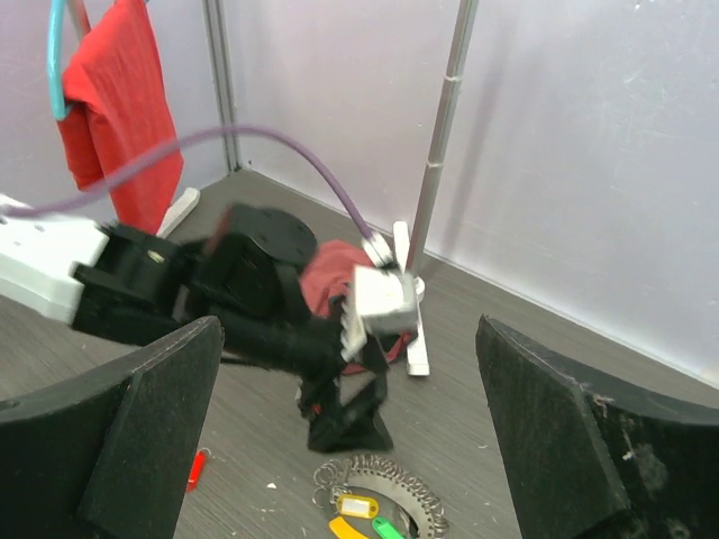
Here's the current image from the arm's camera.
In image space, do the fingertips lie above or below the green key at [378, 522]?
above
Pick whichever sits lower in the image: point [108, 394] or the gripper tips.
point [108, 394]
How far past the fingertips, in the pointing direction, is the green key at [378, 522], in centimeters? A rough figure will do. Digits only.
2
